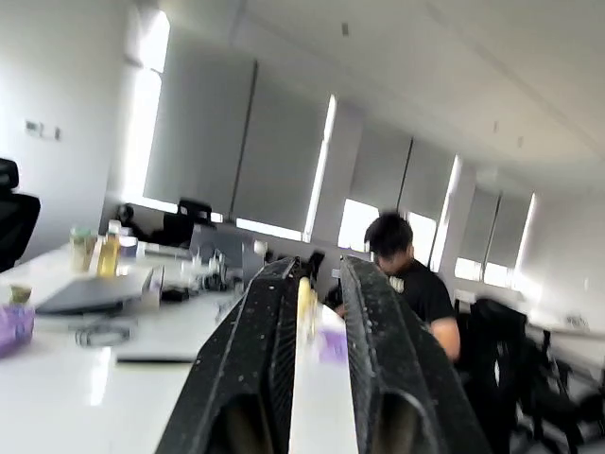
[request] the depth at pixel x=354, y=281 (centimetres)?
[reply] 7.5 cm
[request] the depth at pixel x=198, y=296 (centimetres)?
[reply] 106.4 cm
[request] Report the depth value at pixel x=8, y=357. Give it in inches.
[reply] 19.3 in
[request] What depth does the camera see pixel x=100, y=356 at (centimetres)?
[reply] 56.7 cm
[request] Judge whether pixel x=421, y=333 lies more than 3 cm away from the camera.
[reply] Yep
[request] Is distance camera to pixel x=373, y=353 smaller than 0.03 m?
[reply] Nope
